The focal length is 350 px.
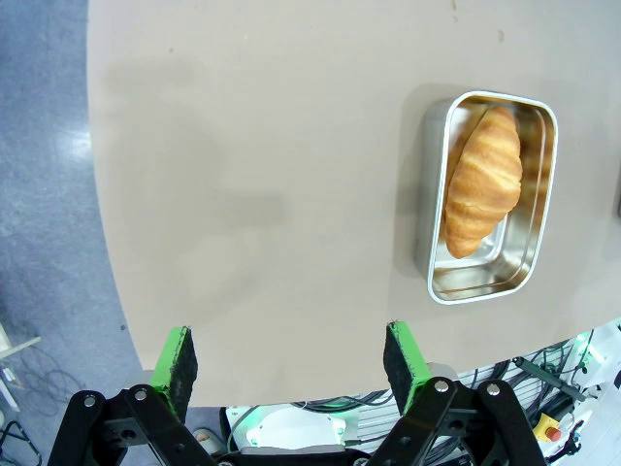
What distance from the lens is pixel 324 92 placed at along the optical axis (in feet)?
0.89

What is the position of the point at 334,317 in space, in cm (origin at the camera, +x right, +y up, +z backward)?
(2.5, -8.2, -35.6)

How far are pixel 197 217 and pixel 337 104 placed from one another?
0.15m

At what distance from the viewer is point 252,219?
303mm

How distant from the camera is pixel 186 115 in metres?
0.26

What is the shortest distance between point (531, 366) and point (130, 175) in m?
0.81

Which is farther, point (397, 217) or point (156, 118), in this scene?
point (397, 217)

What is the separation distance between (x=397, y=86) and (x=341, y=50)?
0.06 meters

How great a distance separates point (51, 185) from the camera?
3.430ft

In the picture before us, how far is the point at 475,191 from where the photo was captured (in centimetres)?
28.1

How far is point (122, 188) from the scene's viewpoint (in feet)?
0.90

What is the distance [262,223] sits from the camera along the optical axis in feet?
1.00

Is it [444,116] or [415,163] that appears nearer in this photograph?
[444,116]

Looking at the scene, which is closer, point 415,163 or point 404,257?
point 415,163

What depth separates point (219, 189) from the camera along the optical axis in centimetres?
28.8

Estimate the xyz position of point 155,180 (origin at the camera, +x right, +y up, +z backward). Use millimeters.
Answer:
(-131, 49, -276)

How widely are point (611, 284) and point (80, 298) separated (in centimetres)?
165.7
